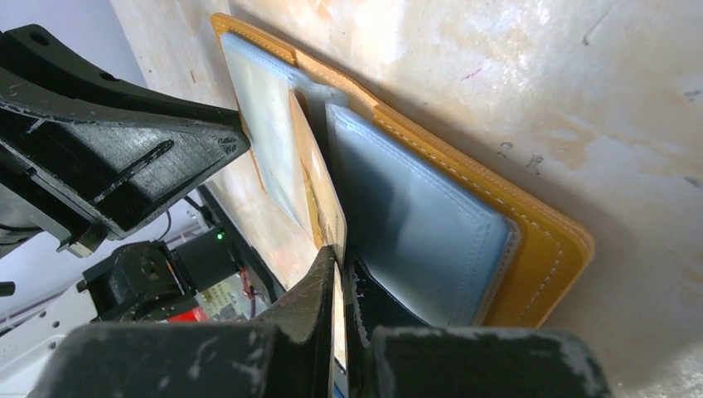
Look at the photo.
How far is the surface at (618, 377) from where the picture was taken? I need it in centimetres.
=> 7.7 centimetres
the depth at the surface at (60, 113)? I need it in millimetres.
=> 151 millimetres
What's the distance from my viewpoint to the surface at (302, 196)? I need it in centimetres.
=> 16.3 centimetres
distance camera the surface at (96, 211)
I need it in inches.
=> 6.8 inches
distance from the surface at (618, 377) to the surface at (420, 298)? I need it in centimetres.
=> 5.1 centimetres
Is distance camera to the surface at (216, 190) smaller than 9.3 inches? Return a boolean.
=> false
